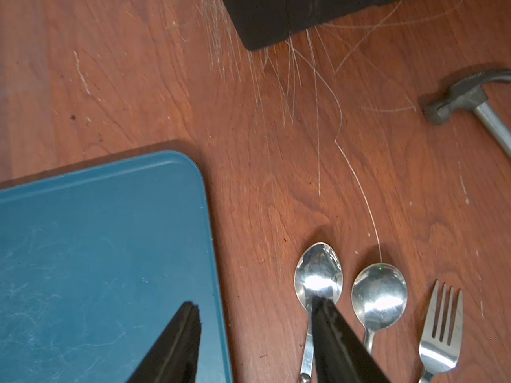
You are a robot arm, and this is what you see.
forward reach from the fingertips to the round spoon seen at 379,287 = 2.7 inches.
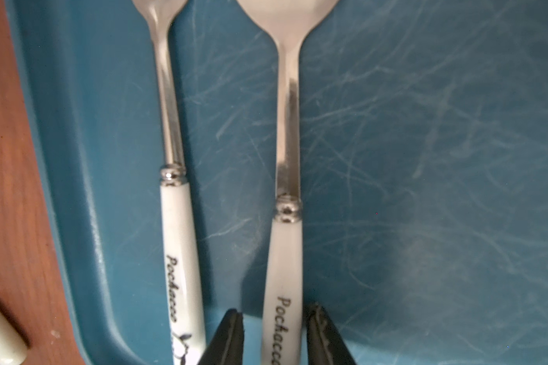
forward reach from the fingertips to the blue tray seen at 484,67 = 0.5 inches.
